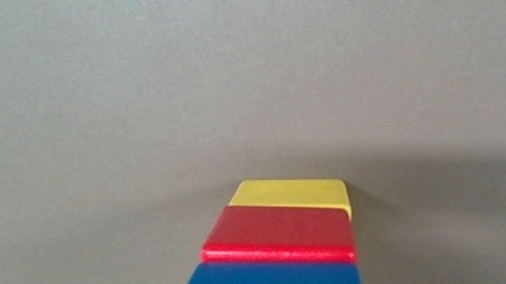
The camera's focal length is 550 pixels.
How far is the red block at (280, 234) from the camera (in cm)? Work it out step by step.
Real span ≈ 4.7 cm
Edges: (210, 234), (352, 234)
Span in the image = 352 − 210 = 142 px
Depth = focal length × real span / span in the image = 550 × 4.7 / 142 = 18.2 cm
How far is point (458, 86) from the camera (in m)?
0.252
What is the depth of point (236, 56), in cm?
24.8
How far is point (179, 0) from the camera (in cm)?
24.2
